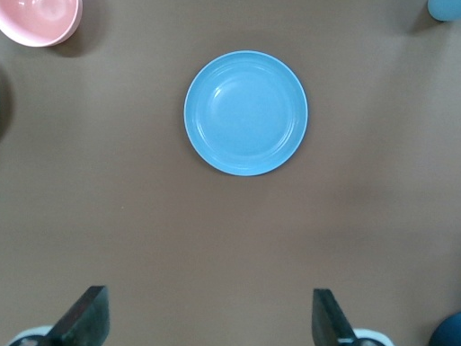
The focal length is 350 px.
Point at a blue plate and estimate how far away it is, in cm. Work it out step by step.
Pixel: (245, 103)
Edge pixels: (245, 51), (245, 175)
Span in the image = 175 - 51 = 124 px
Physical span ≈ 20.0 cm
Depth = focal length · physical span / span in the image = 350 · 20.0 / 124 = 56.5 cm
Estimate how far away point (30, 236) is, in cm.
62.6
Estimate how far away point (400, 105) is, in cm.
57.6
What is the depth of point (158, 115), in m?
0.586
